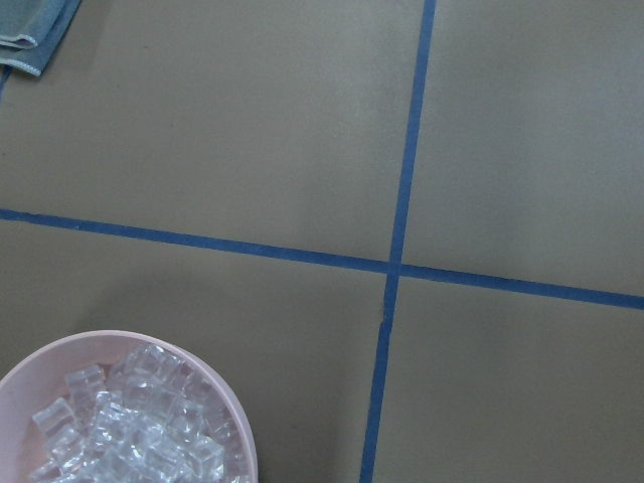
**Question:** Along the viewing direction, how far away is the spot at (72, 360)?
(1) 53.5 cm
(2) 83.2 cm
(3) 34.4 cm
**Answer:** 3

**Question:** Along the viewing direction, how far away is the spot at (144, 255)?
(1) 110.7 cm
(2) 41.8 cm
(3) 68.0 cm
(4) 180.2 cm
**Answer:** 2

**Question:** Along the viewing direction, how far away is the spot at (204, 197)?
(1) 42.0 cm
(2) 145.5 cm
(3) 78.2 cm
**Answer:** 1

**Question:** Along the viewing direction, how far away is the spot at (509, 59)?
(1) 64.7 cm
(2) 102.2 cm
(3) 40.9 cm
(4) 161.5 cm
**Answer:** 3

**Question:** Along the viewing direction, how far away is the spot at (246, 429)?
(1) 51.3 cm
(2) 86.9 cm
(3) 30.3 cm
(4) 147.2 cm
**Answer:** 3

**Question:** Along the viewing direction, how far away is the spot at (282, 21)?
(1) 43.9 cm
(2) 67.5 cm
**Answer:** 1

